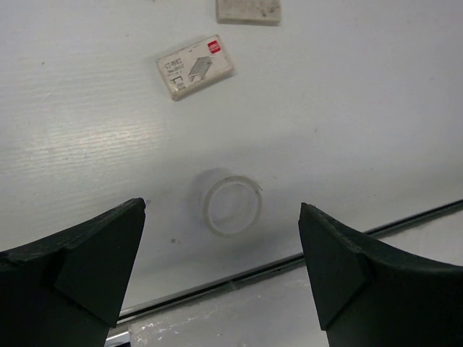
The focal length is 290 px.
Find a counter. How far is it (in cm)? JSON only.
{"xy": [376, 87], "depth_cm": 27.6}
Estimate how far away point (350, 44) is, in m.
0.266
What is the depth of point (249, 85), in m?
0.244
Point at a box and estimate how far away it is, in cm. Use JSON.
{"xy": [195, 66], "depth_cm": 21.6}
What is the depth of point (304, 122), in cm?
25.9
